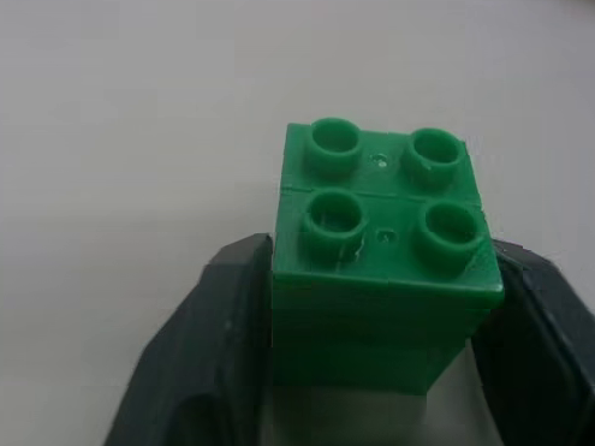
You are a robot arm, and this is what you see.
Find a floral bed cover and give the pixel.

I can't tell, because I don't see any floral bed cover.

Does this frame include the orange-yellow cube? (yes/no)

no

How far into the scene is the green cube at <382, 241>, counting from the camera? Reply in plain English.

Maybe 74 mm.

